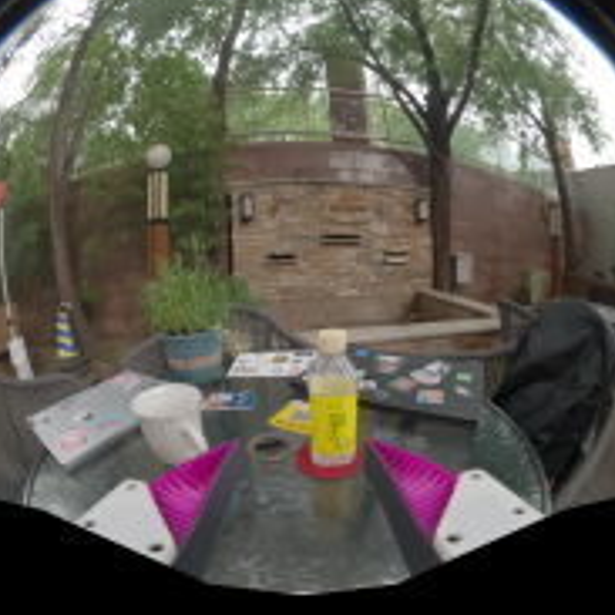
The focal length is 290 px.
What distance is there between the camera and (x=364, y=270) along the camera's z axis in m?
3.630

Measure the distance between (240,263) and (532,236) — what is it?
478.7 cm

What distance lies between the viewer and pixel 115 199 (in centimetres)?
251.7

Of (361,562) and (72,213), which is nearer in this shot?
(361,562)

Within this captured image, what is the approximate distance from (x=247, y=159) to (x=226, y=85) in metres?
1.158

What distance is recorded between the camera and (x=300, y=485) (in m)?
0.240

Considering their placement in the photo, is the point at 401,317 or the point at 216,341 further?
the point at 401,317

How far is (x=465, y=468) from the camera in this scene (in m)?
0.247

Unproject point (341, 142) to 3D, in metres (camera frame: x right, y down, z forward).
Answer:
(0.426, -2.097, 3.286)

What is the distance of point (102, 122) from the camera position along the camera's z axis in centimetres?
215.7

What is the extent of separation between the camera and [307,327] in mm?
3643

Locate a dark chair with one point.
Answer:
[556, 381]

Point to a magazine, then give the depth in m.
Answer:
(89, 415), 0.333 m

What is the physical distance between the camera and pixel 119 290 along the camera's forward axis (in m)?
2.776

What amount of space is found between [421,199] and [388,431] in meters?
3.887

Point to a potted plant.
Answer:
[193,317]

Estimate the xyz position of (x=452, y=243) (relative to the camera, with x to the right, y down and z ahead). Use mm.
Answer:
(1967, -899, 3605)

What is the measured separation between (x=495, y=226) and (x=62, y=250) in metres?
5.657

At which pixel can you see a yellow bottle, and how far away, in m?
[334,408], 0.266 m

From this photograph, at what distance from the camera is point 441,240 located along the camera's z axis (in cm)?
359.7

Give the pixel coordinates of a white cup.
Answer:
(173, 418)

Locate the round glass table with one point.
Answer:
[280, 532]

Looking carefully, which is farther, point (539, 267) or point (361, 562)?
point (539, 267)
